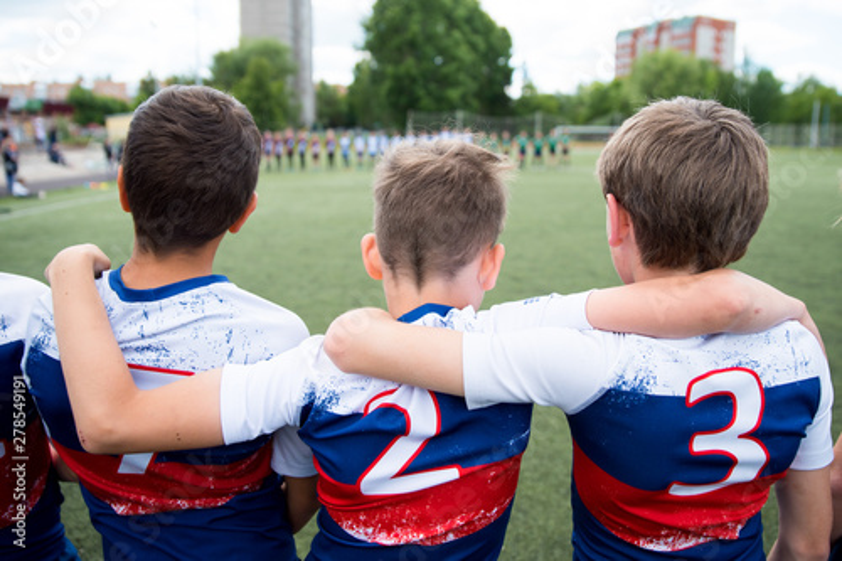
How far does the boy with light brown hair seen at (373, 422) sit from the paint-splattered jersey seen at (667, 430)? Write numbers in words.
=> Three hundred twenty-six millimetres
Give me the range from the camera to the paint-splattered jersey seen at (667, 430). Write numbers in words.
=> Nine hundred thirty-five millimetres
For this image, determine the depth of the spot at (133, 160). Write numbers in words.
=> One thousand forty-three millimetres
